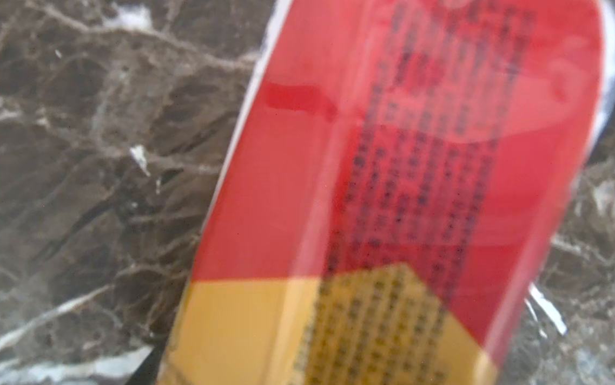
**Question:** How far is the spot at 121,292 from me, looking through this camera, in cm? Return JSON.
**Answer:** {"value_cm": 10}

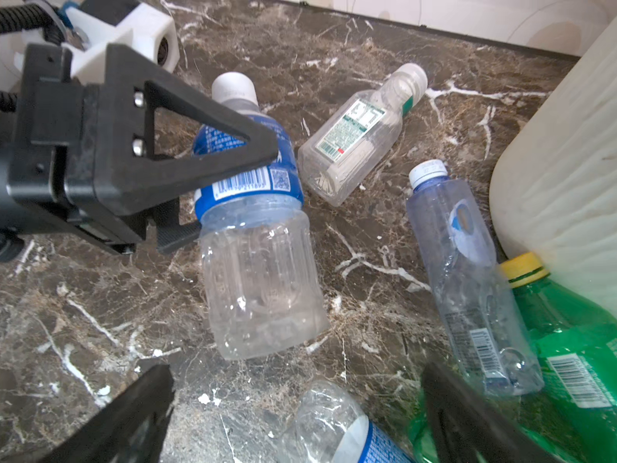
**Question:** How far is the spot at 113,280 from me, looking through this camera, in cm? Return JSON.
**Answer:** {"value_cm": 28}

